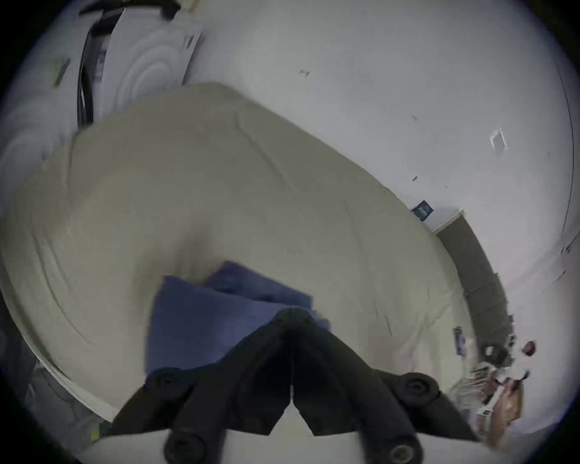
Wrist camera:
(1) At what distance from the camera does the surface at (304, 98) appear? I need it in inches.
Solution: The z-distance from the camera to the surface at (304, 98) is 31.3 inches.
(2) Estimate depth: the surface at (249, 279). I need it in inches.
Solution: In camera coordinates, the surface at (249, 279) has a depth of 10.8 inches.
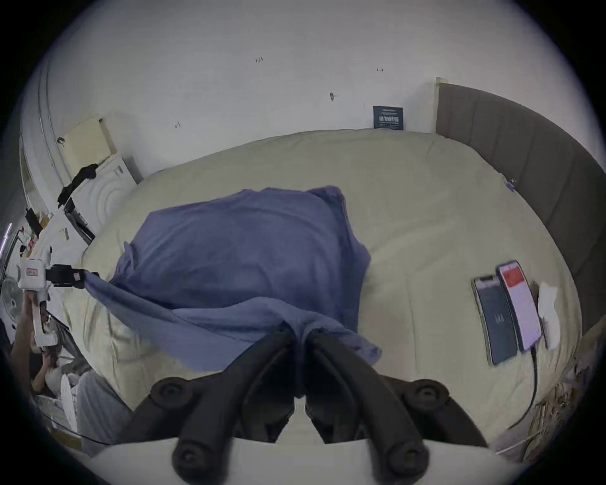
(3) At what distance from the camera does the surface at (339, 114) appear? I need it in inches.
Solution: The z-distance from the camera to the surface at (339, 114) is 31.0 inches.
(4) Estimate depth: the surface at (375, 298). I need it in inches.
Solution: In camera coordinates, the surface at (375, 298) has a depth of 8.6 inches.
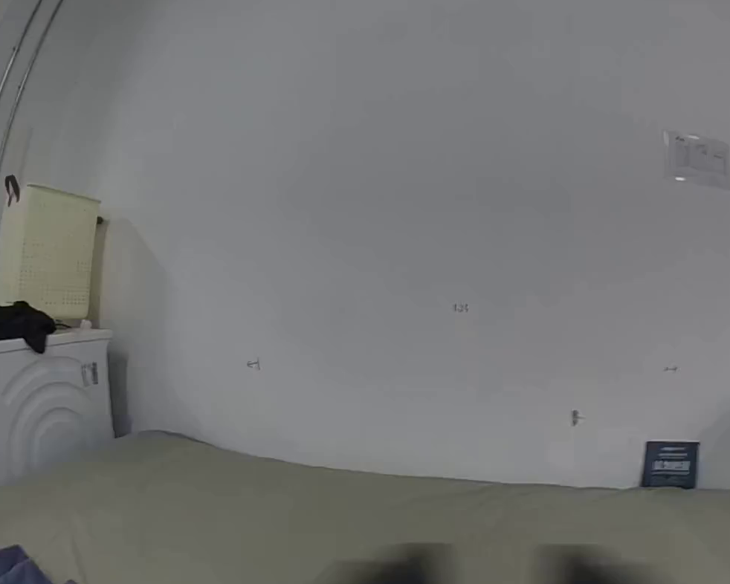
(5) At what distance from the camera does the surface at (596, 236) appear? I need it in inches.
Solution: The z-distance from the camera to the surface at (596, 236) is 39.8 inches.
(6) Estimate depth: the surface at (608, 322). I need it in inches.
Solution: In camera coordinates, the surface at (608, 322) has a depth of 38.6 inches.
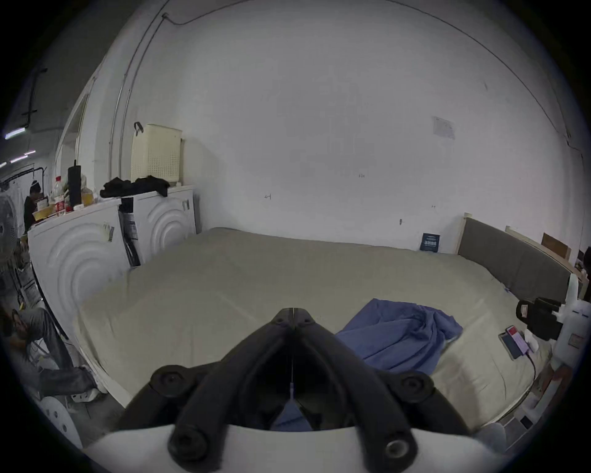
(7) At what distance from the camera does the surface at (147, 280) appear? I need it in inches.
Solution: The z-distance from the camera to the surface at (147, 280) is 21.3 inches.
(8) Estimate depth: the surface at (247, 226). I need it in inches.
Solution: In camera coordinates, the surface at (247, 226) has a depth of 51.3 inches.
